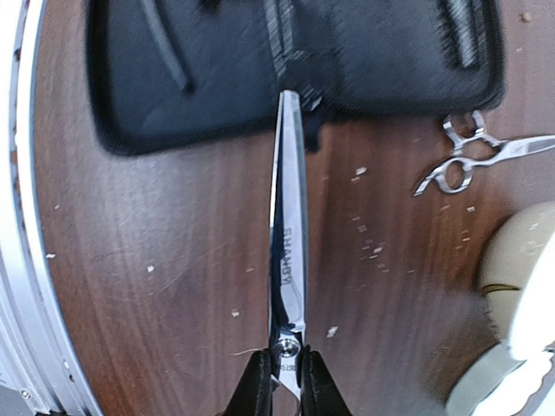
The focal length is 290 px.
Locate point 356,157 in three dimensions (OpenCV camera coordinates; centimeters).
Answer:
(4.0, -2.6, 15.1)

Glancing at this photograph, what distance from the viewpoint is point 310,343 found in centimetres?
17.8

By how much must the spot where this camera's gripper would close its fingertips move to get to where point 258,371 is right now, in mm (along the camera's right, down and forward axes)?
(-8, -9, -20)

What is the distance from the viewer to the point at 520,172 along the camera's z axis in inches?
6.78

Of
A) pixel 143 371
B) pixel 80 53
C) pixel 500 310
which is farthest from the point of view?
pixel 143 371

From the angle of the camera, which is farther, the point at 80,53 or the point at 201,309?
the point at 201,309

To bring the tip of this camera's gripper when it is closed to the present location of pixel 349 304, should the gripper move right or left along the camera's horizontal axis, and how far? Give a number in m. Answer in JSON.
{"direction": "right", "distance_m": 0.041}

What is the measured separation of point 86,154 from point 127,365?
142 millimetres

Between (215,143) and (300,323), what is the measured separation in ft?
0.31

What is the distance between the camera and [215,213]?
0.15m

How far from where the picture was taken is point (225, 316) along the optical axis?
0.16 metres

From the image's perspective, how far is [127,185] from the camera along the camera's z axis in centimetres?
13.7

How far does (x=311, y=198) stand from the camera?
153mm

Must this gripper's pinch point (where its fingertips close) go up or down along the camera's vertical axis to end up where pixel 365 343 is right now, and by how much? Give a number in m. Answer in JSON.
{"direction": "down", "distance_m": 0.042}

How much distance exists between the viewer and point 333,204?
0.511 feet

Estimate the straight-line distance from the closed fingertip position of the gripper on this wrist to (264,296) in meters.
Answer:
0.07

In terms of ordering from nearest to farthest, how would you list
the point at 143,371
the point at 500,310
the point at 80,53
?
the point at 80,53
the point at 500,310
the point at 143,371

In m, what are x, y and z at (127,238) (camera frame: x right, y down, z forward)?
(-0.084, 0.018, 0.144)

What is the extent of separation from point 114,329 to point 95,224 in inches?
2.82

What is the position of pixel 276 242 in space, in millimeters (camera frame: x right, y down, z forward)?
(-2, 10, 80)

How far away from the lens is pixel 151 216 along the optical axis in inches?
5.62

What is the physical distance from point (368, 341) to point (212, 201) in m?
0.14

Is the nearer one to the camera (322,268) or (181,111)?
(181,111)

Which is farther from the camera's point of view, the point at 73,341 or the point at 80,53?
the point at 73,341

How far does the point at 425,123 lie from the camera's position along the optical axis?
15.2 centimetres

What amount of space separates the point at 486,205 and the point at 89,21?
10.72 inches

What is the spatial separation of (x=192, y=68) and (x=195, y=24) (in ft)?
0.07
